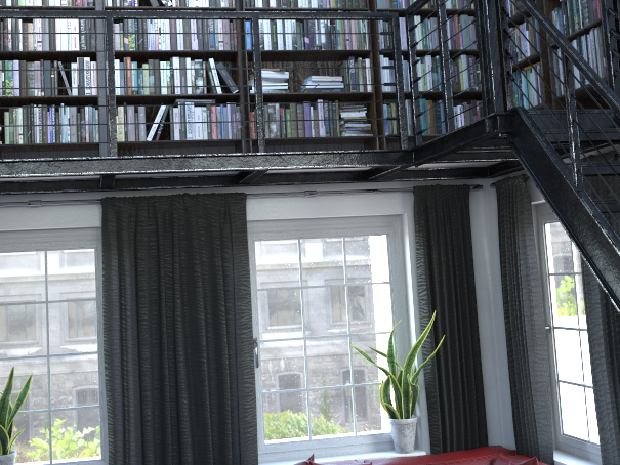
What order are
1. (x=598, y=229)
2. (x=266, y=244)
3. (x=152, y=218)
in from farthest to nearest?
1. (x=266, y=244)
2. (x=152, y=218)
3. (x=598, y=229)

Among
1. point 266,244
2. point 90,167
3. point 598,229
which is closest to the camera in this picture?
point 598,229

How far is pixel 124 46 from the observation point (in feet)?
18.5

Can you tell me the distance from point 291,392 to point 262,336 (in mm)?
425

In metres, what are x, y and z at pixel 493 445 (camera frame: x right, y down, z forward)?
(1.25, 1.44, 6.35)

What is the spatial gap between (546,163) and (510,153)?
1.55 meters

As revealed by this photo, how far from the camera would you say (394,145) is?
630 cm

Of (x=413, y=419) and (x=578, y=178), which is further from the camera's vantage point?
(x=413, y=419)

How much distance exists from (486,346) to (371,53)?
2.17 m

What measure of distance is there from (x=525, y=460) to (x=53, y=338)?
9.82 feet

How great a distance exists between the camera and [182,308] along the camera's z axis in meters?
5.83

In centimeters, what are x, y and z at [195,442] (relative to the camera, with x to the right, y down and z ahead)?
(-73, 133, 581)

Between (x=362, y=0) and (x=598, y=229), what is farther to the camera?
(x=362, y=0)

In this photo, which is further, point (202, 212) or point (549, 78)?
point (202, 212)

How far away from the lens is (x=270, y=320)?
619cm

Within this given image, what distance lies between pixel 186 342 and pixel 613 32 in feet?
10.3

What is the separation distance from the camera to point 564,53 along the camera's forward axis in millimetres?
3752

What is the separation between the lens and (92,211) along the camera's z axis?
581 centimetres

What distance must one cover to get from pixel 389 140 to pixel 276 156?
128cm

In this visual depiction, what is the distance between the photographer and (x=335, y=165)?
5214 millimetres

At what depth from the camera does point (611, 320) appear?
4881 mm

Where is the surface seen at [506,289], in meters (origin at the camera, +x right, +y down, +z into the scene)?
(1.30, 0.37, 6.09)

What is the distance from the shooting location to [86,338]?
19.4ft
